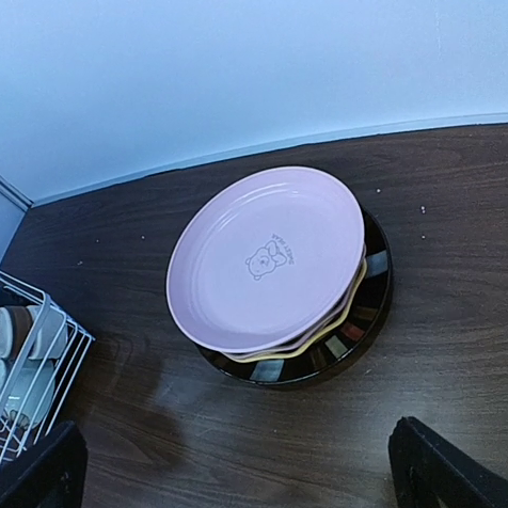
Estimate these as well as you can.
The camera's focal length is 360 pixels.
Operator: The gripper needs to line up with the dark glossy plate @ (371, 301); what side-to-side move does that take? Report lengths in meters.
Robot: 0.120 meters right, approximately.
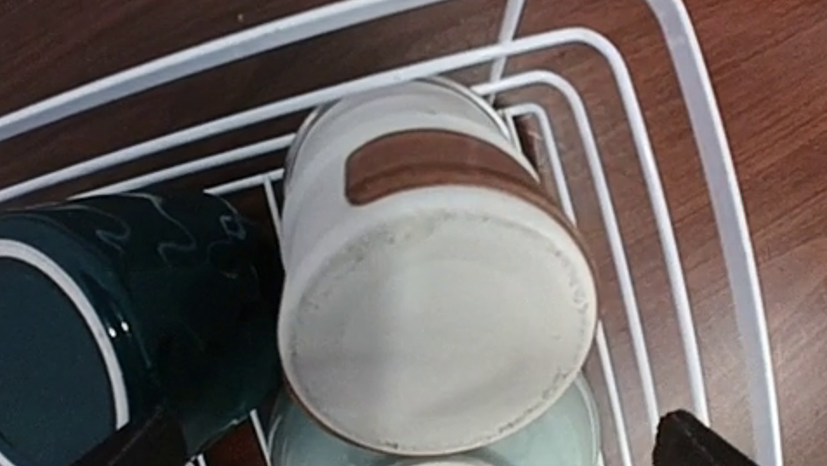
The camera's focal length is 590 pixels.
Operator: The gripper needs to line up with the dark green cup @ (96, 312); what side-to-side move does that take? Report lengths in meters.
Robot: 0.070 meters left, approximately.
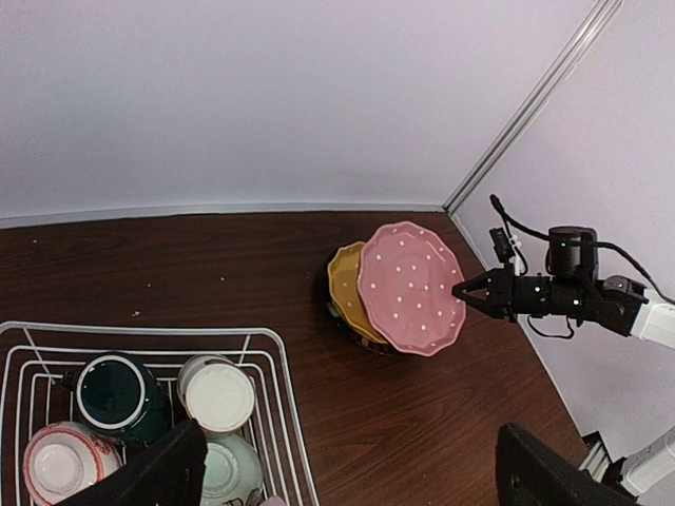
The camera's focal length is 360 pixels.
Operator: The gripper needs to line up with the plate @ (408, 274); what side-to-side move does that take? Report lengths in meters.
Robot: 0.087 meters right, approximately.
